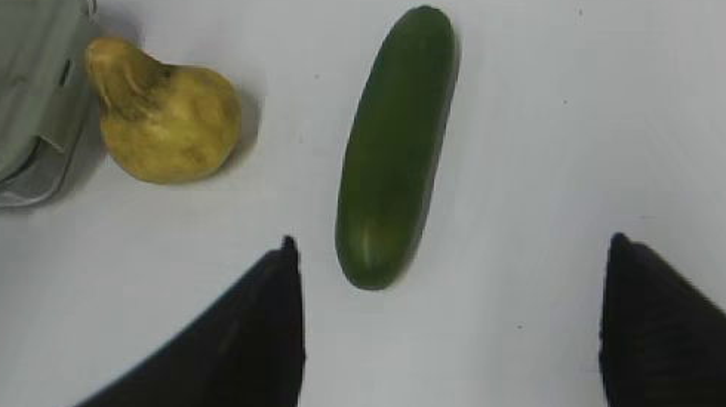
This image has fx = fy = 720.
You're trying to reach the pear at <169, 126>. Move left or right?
left

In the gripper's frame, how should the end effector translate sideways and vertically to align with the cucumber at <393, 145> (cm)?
2.6 centimetres to the left, then 9.0 centimetres down

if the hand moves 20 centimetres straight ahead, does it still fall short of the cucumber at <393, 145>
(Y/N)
Y

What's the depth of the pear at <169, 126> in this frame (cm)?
38.9 centimetres

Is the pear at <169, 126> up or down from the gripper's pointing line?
down

